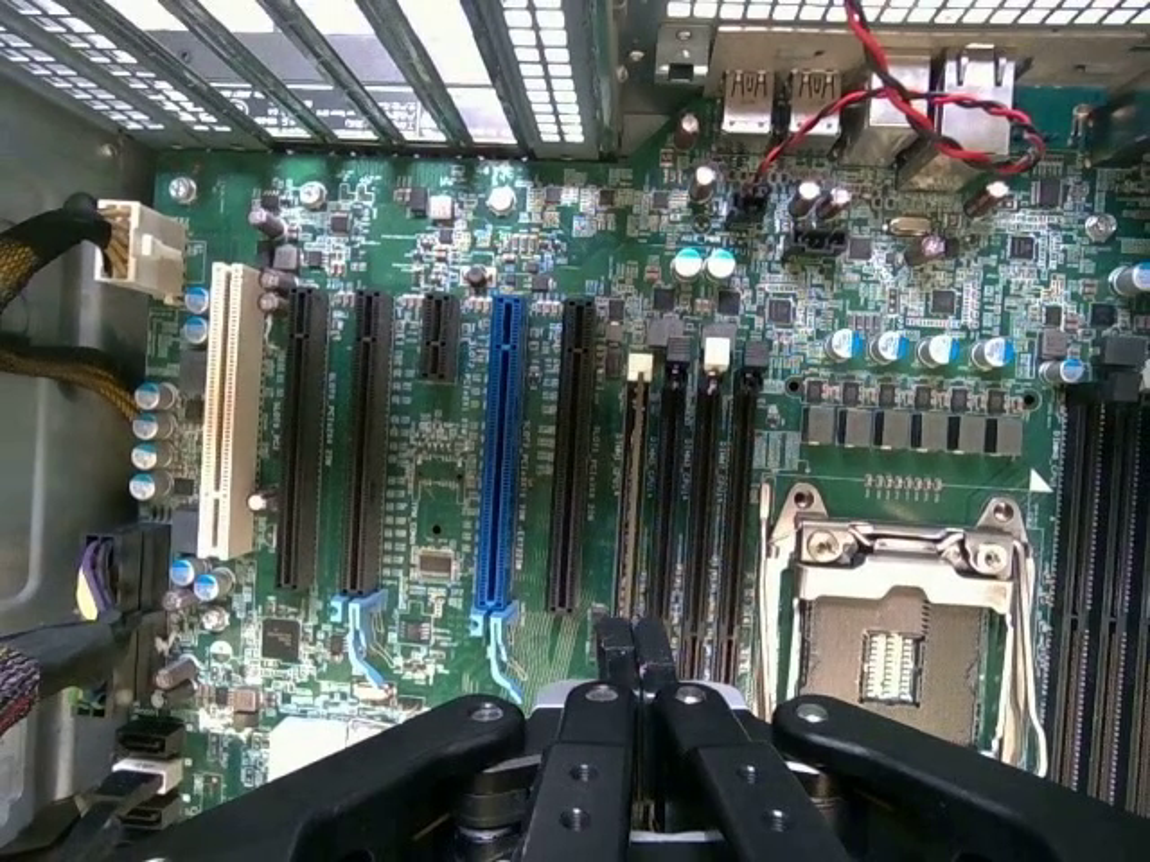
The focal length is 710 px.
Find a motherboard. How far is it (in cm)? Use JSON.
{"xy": [486, 408], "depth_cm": 20.2}
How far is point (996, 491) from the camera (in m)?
0.200
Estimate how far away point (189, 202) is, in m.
0.216
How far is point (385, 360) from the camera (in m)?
0.209
